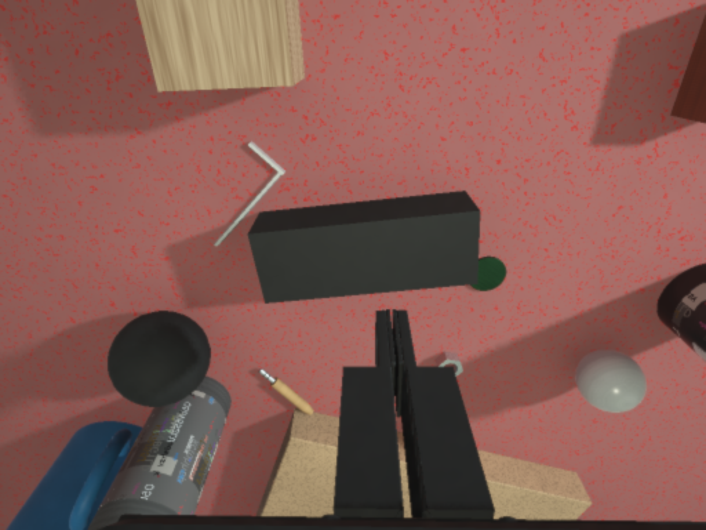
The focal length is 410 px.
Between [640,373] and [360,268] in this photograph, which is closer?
[360,268]

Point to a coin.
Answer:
(490, 273)

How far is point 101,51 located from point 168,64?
6.6 cm

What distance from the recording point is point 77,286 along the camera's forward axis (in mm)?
259

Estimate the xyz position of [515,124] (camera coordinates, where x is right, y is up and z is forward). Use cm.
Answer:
(8.4, 7.2, 21.2)

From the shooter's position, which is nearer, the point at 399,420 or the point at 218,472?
the point at 399,420

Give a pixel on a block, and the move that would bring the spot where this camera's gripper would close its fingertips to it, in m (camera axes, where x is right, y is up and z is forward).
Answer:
[367, 247], offset (-0.008, 0.037, 0.047)

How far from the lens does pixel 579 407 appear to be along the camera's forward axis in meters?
0.310

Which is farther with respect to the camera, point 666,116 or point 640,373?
point 640,373

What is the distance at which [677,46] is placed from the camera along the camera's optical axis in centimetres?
19.5

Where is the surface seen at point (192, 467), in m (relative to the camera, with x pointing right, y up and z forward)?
(-0.095, -0.119, 0.242)

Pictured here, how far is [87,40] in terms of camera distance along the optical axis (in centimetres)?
19.4

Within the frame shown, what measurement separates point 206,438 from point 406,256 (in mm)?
174

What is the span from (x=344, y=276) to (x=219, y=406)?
0.472 ft

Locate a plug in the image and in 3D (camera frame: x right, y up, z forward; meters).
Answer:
[287,392], at (-0.047, -0.091, 0.294)

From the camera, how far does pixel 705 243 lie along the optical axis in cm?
24.5

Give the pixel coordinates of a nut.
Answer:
(450,359)

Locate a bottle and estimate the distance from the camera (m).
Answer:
[168, 458], 0.236 m

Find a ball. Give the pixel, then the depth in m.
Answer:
(159,359), 0.224 m

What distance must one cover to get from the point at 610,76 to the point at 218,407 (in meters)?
0.302

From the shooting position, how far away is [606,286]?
25.9cm

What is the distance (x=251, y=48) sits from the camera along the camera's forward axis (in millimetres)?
157

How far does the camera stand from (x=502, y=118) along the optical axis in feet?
0.691
